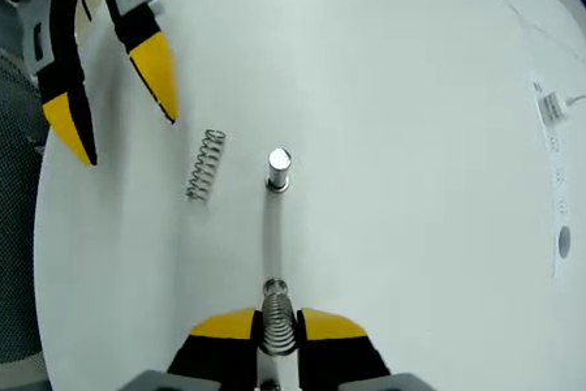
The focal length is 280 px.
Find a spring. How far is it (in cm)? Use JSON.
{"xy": [203, 172], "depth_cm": 19.6}
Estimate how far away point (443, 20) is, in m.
0.24
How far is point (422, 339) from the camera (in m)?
0.17
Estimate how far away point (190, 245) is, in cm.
18.5
